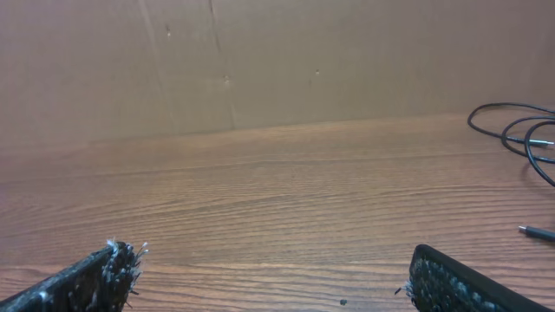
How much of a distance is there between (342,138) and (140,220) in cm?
38.0

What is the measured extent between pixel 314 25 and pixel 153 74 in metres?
0.357

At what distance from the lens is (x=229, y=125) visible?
0.656 m

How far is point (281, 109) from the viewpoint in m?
0.628

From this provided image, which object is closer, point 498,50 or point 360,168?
point 360,168

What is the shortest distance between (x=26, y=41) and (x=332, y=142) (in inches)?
26.85

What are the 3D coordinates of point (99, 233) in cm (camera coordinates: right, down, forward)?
(-24.7, 11.1, 39.2)

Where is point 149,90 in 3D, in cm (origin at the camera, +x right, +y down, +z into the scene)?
(-28.2, -14.4, 63.0)

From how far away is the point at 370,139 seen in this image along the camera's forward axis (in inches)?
20.83

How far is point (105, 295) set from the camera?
8.0 centimetres

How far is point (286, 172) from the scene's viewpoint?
466mm

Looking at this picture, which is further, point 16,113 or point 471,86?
point 16,113

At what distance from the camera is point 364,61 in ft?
1.852

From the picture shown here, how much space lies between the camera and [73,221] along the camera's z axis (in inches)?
16.71

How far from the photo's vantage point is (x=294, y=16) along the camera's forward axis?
536 millimetres

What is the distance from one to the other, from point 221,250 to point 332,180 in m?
0.195

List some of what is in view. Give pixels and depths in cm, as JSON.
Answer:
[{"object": "brown cardboard wall", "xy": [259, 60], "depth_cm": 58.0}]

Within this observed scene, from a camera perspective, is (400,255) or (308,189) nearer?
(400,255)
